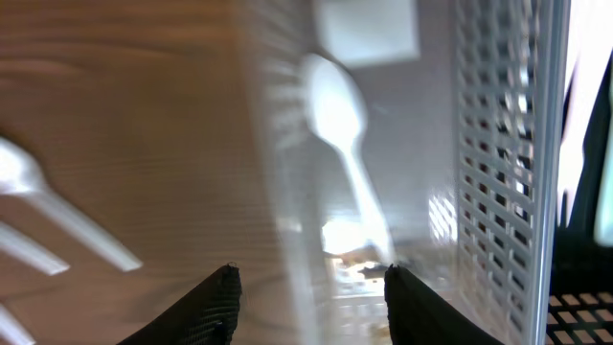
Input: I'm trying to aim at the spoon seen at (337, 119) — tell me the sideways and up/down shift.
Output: Centering the claw on the spoon seen at (337, 119) means moving it 22 mm right and 6 mm up.
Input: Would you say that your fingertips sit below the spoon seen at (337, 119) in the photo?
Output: Yes.
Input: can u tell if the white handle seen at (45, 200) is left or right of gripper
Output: To center on the white handle seen at (45, 200), the arm must translate left.
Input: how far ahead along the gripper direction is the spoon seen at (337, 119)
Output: The forward distance from the fingertips along the tool axis to the spoon seen at (337, 119) is 156 mm.
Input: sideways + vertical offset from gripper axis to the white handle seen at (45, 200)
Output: The alignment correction needed for the white handle seen at (45, 200) in gripper coordinates is 233 mm left and 69 mm down.
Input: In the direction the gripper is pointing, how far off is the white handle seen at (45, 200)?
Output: The approach depth from the fingertips to the white handle seen at (45, 200) is about 162 mm.
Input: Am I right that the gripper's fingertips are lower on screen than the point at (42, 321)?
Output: No.
